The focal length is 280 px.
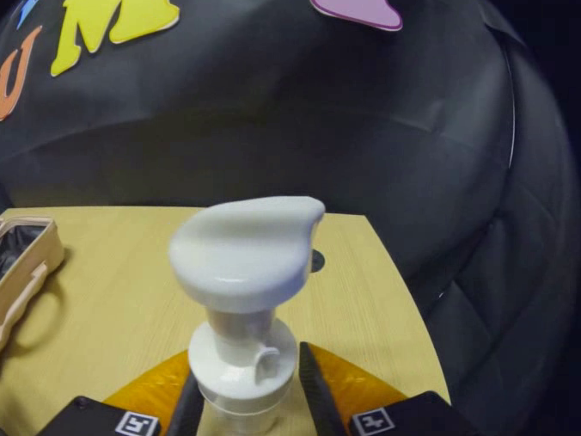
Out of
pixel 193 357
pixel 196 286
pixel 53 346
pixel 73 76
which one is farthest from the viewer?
pixel 73 76

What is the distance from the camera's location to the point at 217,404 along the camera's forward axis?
101 mm

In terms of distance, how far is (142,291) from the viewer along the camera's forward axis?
12.43 inches

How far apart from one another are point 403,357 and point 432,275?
1.849 ft

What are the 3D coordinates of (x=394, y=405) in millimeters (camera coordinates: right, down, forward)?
(39, 69, 71)

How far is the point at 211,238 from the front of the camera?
0.083 m

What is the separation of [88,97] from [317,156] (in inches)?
19.82

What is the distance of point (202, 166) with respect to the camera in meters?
0.543

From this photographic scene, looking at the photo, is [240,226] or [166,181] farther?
[166,181]

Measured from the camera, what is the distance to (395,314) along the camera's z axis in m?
0.324

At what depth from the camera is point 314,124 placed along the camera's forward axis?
50.9 cm

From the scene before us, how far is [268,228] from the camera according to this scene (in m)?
0.088

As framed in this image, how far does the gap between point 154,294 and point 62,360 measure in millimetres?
157

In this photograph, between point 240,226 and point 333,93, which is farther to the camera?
point 333,93

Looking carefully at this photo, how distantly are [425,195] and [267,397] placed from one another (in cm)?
61.4

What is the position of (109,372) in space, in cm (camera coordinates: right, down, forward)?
(-18.0, 17.4, 20.0)

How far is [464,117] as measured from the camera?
50.7 centimetres

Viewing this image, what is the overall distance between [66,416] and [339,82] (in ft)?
1.900

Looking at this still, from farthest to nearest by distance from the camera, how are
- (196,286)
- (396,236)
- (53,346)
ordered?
(396,236) → (53,346) → (196,286)

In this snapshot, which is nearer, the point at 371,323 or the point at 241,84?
the point at 371,323

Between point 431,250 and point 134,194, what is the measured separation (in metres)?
0.754

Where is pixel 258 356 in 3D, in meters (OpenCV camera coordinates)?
(-0.011, 0.058, 0.093)

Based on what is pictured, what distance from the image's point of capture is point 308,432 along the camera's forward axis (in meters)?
0.176
